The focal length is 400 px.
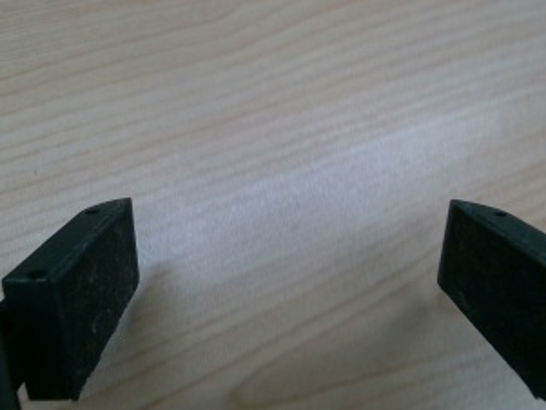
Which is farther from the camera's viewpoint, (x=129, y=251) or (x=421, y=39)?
(x=421, y=39)

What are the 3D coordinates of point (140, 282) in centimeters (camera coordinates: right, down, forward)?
(-3.7, 2.2, 10.9)

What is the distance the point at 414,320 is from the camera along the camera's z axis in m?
0.11

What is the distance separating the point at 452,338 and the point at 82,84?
0.14 m

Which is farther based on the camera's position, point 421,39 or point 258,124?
point 421,39

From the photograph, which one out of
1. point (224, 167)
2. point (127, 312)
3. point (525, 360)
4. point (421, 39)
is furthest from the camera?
point (421, 39)

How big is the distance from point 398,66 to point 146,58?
94 millimetres

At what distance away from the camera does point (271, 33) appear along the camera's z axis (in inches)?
5.98

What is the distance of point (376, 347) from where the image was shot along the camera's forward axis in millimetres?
105

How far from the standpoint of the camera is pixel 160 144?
127 millimetres

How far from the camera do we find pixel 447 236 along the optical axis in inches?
3.70

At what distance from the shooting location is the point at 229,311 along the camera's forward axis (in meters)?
0.11

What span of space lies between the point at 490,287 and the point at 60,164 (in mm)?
122

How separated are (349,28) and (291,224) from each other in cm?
8.8

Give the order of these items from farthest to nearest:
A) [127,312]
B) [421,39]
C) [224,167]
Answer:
[421,39] > [224,167] > [127,312]

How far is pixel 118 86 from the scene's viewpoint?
0.447 feet

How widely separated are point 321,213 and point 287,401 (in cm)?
5.3

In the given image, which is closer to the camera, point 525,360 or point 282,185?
point 525,360

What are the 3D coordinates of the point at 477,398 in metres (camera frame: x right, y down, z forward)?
(0.051, 0.048, 0.102)

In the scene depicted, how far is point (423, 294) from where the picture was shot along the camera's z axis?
112 mm

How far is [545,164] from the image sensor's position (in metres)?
0.13

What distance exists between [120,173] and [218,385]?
0.228 ft

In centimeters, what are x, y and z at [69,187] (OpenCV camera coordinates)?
(-6.3, -0.5, 11.8)
